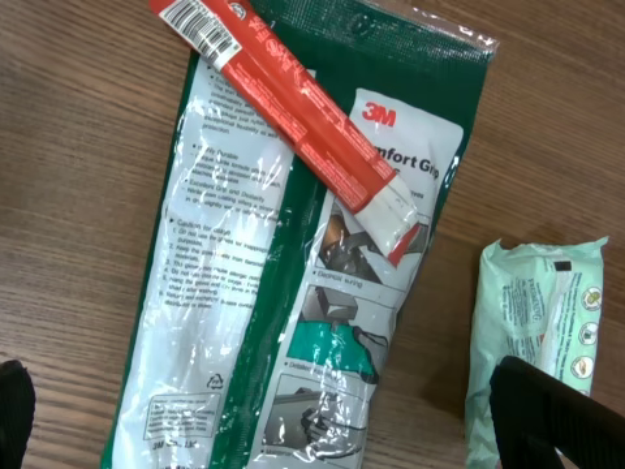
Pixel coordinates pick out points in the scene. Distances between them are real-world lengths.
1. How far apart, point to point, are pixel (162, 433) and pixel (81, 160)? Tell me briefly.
Around 0.129 m.
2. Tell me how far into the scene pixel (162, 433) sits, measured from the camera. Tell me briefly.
0.189 m from the camera.
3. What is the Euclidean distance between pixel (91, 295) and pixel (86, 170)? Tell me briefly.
Close to 0.057 m.
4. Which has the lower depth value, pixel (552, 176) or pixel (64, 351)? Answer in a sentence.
Pixel (64, 351) is nearer.
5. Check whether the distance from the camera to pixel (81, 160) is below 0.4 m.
yep
